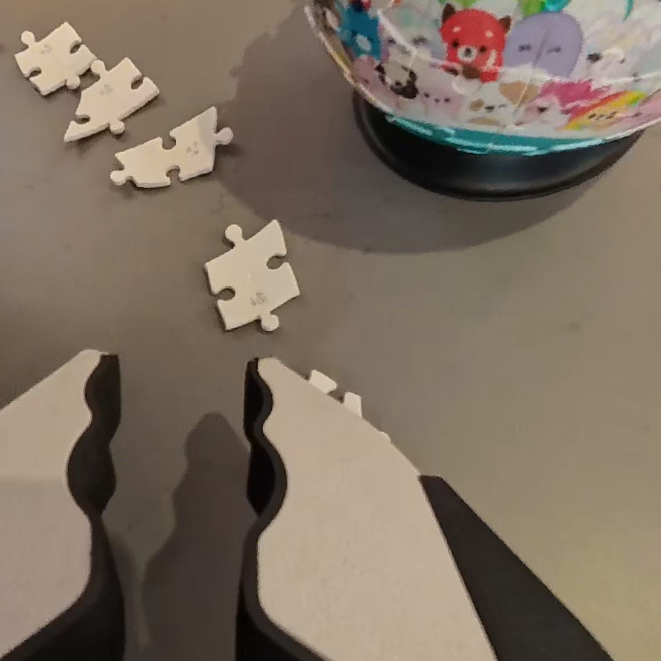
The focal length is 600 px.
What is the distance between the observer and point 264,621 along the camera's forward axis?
67 mm

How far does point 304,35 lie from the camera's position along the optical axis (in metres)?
0.246

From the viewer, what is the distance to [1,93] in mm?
238

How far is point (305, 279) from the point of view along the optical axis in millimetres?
202

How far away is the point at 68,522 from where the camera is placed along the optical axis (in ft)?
0.241

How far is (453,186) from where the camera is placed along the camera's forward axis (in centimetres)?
21.1

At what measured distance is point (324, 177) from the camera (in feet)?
0.719

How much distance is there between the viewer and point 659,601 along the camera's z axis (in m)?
0.164

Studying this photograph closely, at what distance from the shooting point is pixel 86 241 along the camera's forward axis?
0.208 meters
